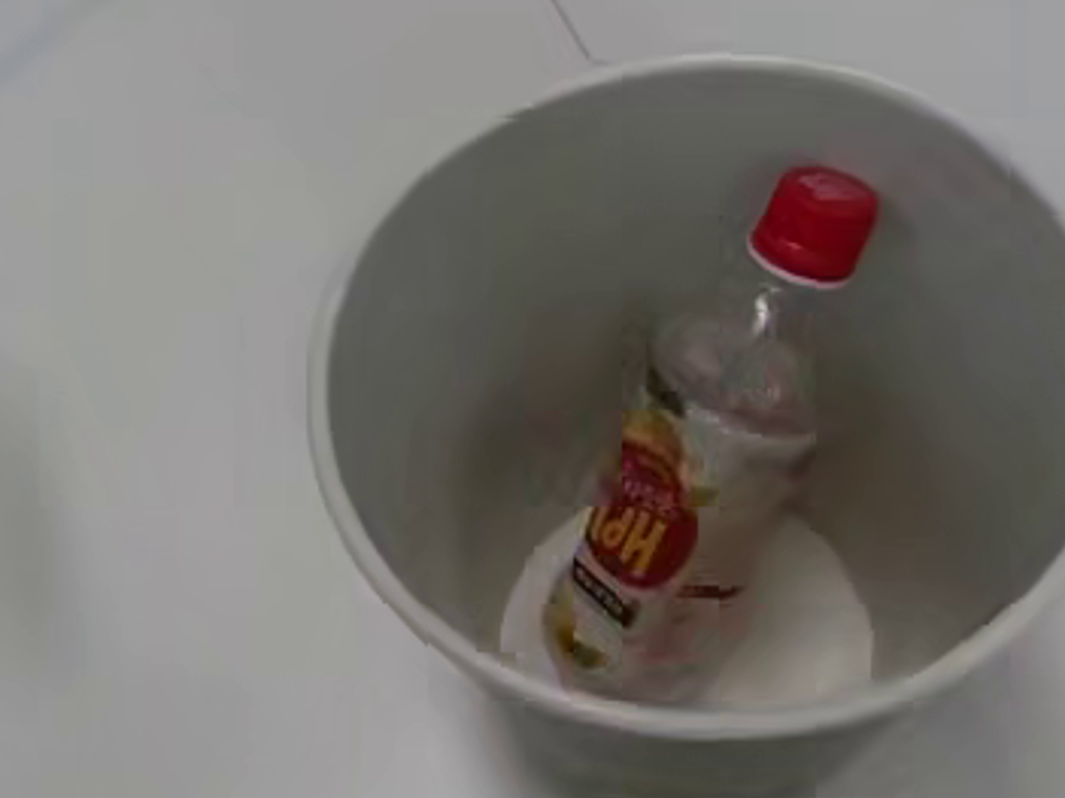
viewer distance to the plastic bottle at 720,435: 35.4 cm
